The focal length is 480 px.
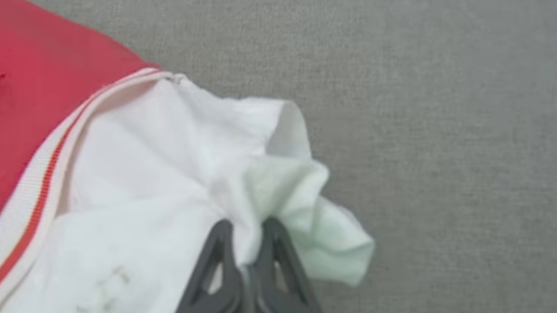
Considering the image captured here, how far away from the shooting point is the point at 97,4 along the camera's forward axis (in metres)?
0.32

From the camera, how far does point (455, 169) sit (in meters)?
0.25

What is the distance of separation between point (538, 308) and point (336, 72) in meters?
0.16

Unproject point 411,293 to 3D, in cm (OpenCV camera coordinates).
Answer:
(6.1, 6.3, 21.6)

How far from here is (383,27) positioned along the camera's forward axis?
29.5cm

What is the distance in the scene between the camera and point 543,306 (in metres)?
0.21

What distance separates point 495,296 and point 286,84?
6.02 inches

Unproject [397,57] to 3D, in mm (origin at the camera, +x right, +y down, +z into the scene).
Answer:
(68, -57, 283)

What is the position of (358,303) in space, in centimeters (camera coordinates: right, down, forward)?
(3.7, 6.8, 21.4)

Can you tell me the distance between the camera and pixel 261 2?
0.31 metres

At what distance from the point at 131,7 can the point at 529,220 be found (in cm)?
26.7

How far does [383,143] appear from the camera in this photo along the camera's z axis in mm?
254

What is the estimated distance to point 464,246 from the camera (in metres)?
0.23

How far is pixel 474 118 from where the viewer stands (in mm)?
261

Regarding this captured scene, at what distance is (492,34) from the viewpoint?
292 millimetres
